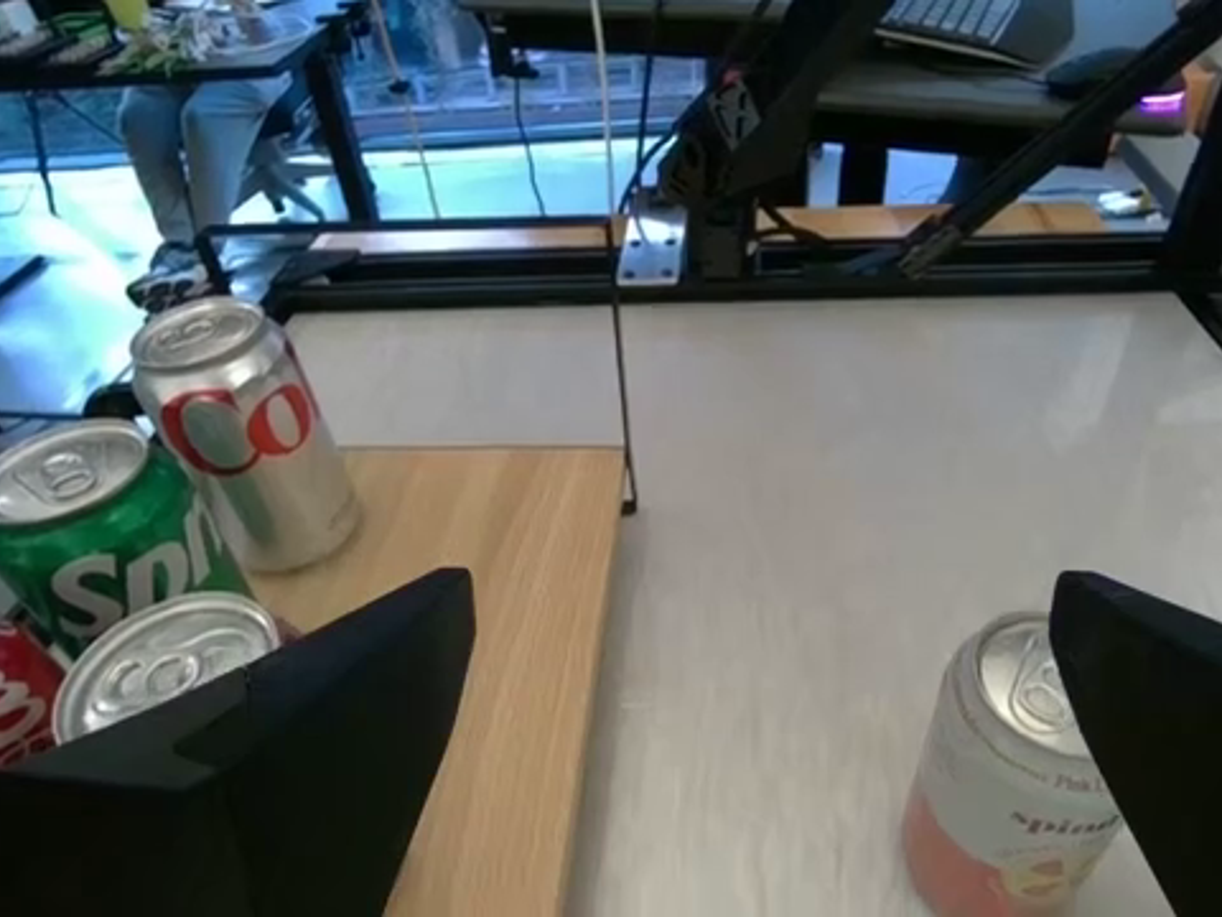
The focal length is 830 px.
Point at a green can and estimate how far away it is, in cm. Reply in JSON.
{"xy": [100, 543], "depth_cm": 26.2}
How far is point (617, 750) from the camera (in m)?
0.367
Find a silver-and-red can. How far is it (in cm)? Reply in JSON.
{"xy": [220, 380], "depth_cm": 32.8}
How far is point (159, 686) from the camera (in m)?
0.204
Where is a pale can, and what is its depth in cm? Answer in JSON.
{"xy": [1011, 826], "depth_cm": 25.1}
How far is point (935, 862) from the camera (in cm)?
29.2
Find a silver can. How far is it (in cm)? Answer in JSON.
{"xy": [207, 632], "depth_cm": 21.6}
